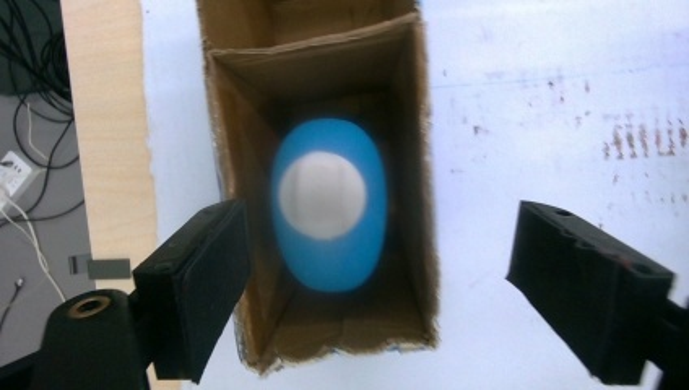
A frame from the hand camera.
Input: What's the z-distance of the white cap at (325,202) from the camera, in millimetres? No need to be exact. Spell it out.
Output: one hundred thirty-six millimetres
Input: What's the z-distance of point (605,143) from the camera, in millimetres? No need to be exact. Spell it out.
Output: three hundred twelve millimetres
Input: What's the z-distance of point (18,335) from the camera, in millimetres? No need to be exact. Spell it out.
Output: one thousand one hundred seven millimetres
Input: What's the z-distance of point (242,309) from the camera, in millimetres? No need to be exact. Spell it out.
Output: one hundred sixty-six millimetres
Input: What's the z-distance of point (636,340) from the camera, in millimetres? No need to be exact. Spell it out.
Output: sixty-six millimetres
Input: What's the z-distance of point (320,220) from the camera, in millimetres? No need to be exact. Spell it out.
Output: one hundred thirty-eight millimetres
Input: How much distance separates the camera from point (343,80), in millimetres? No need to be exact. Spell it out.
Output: two hundred forty-two millimetres
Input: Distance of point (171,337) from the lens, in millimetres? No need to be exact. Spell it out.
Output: sixty-seven millimetres
